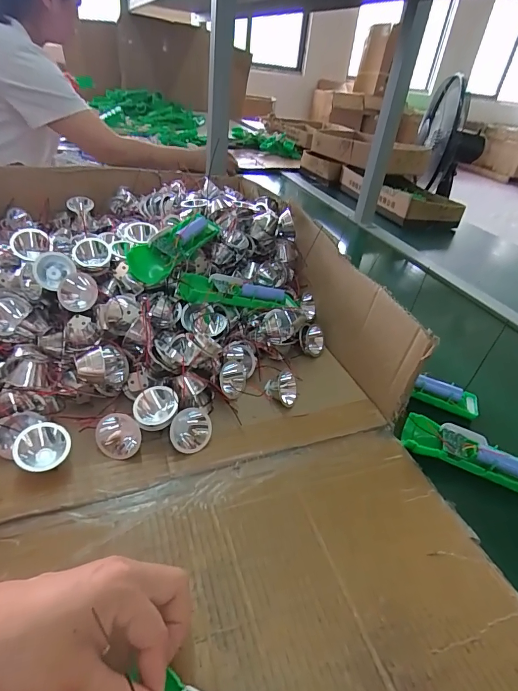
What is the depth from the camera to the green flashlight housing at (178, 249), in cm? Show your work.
Edges: (129, 273), (218, 227)
Physical size across the line of sight ≈ 13.3 cm
Size in pixels = √((218 - 129)² + (273 - 227)²) = 100 px
Focal length ≈ 390 px
Distance = focal length × physical size / size in pixels = 390 × 13.3 / 100 = 51.9 cm
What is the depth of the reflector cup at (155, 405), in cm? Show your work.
Edges: (132, 408), (178, 408)
Physical size across the line of sight ≈ 4.8 cm
Size in pixels = 178 - 132 = 46 px
Distance = focal length × physical size / size in pixels = 390 × 4.8 / 46 = 40.7 cm
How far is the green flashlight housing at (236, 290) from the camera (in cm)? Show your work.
Edges: (176, 288), (296, 301)
Physical size across the line of sight ≈ 16.2 cm
Size in pixels = √((296 - 176)² + (301 - 288)²) = 121 px
Distance = focal length × physical size / size in pixels = 390 × 16.2 / 121 = 52.2 cm
